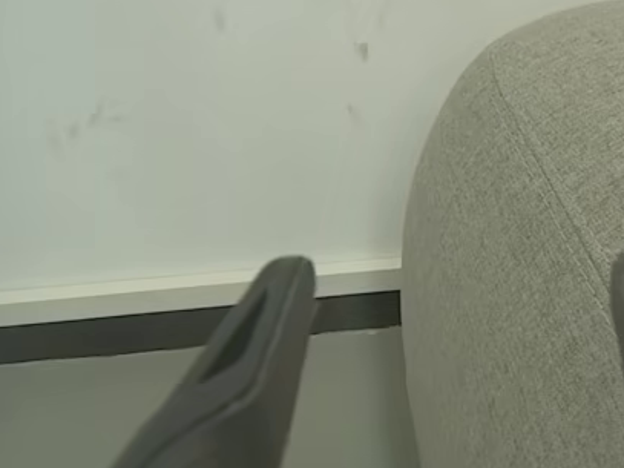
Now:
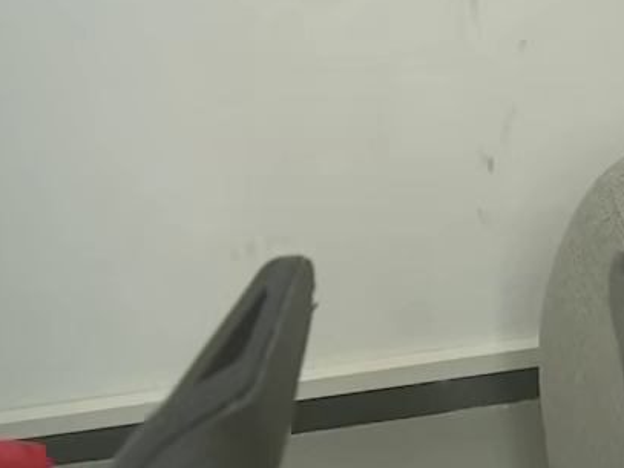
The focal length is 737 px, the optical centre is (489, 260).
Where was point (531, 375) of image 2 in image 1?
[393, 298]
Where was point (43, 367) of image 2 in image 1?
out of view
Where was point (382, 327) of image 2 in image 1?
[230, 235]
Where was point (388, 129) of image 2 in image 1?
out of view
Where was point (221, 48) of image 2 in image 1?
out of view
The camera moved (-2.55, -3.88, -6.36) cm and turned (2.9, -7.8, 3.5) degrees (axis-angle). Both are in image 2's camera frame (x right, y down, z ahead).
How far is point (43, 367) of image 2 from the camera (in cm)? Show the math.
Same point in image 1: out of view, so can't triangulate
Depth ≈ 61.9 cm
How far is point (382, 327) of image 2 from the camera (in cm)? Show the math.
Same point in image 1: (230, 235)
Lens distortion: small
With the camera's turn undone = (230, 235) rotated by (-2.9, 7.8, -3.5) degrees = (338, 285)
Disparity in x = 338 - 382 = -44 px
Pixels from centre = 338 - 489 = -151 px
Depth = (focal length × move right - pixels from centre × move ahead) / disparity = (737 × (-2.55) - (-151) × (-6.36)) / (-44) = (-1879.35 - 960.36) / (-44) = -2839.71 / (-44) = 64.5 cm
